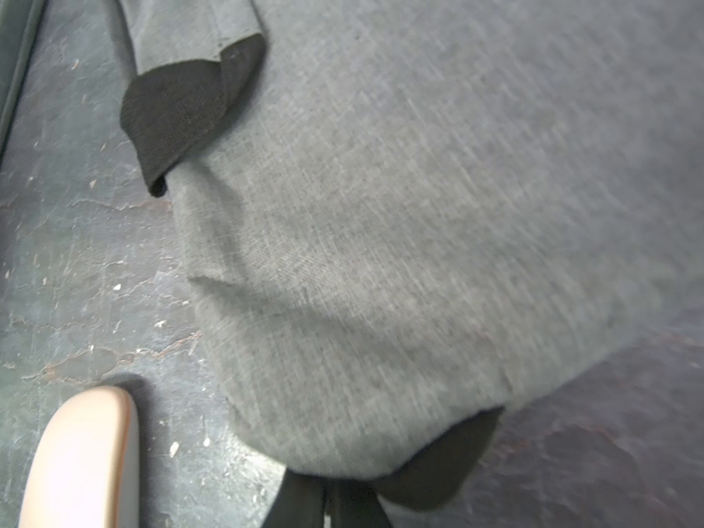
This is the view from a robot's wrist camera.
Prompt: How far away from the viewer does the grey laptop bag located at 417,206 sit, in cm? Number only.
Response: 8.3

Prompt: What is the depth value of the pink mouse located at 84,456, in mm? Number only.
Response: 123

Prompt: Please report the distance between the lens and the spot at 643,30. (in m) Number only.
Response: 0.081

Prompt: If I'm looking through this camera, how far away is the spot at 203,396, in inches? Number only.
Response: 5.2

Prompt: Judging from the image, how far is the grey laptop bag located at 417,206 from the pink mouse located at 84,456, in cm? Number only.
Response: 17.1

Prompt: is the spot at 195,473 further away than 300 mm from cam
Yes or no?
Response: No

